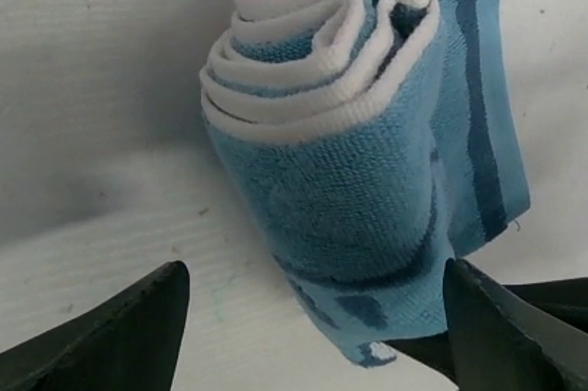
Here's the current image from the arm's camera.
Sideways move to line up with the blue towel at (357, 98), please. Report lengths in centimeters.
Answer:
1.0 cm to the right
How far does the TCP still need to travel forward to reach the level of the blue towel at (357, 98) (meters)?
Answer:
0.011 m
